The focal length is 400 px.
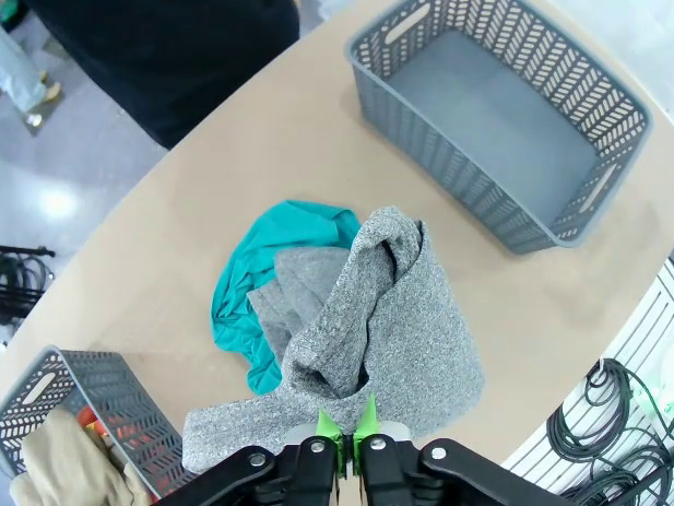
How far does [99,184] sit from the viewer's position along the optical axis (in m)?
1.449

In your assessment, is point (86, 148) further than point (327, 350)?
Yes

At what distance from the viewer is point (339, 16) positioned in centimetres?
50.4

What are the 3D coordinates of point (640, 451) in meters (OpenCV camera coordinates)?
(0.553, 0.361, 0.496)

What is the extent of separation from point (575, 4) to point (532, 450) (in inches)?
66.58

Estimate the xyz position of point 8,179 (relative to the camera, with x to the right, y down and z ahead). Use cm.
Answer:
(-171.2, -37.9, 152.7)

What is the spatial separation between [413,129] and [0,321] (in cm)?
199.7

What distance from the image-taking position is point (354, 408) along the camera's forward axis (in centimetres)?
11.6

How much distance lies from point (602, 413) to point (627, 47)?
149.6 centimetres

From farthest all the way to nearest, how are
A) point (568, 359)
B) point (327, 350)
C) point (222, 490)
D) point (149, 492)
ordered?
point (568, 359)
point (149, 492)
point (327, 350)
point (222, 490)

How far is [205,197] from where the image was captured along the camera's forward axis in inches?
18.85

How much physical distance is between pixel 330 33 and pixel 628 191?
0.471 m

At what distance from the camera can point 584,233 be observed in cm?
31.3

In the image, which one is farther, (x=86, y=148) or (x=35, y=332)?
(x=86, y=148)

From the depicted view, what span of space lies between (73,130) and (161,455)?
173.0 cm

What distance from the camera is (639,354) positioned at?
53.2 centimetres

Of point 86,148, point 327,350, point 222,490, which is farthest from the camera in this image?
point 86,148

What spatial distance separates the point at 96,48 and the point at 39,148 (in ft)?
5.477

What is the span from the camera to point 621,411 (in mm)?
516

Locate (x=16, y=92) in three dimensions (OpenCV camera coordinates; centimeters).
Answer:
(-150.1, -75.4, 130.4)

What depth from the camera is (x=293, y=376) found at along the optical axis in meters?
0.120

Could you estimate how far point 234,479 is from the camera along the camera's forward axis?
0.080 m

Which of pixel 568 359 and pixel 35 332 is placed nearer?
pixel 568 359
